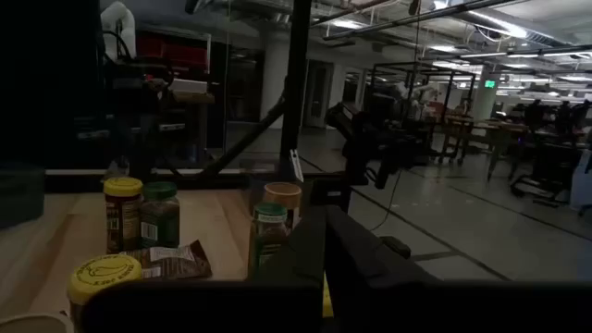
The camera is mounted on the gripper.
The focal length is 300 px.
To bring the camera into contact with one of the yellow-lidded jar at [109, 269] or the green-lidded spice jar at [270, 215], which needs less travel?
the yellow-lidded jar

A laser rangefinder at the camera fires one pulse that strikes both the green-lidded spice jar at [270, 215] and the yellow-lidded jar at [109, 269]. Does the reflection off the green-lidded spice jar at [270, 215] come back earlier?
no

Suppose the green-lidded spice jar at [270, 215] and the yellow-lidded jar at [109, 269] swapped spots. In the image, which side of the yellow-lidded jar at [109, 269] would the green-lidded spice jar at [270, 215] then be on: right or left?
left

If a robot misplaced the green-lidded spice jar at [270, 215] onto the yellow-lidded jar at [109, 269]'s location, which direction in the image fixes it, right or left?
right

